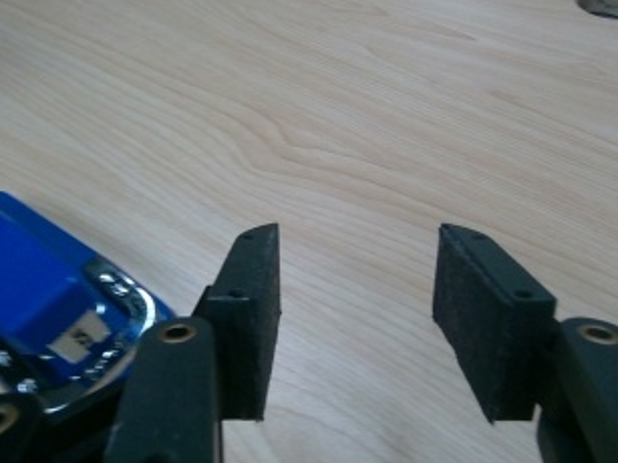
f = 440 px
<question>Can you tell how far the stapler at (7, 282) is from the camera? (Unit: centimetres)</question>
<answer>The distance from the camera to the stapler at (7, 282) is 12.7 centimetres.</answer>
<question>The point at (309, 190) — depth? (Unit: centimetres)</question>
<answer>Seen from the camera, the point at (309, 190) lies at a depth of 21.9 centimetres.</answer>
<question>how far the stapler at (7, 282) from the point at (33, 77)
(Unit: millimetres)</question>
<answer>The point at (33, 77) lies at a distance from the stapler at (7, 282) of about 242 millimetres.</answer>
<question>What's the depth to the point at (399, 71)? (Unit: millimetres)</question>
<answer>Relative to the camera, the point at (399, 71) sits at a depth of 280 millimetres.</answer>
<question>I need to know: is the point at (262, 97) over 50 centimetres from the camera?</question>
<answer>No</answer>
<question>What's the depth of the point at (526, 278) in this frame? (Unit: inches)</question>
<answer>From where the picture was taken, the point at (526, 278) is about 3.0 inches away.</answer>
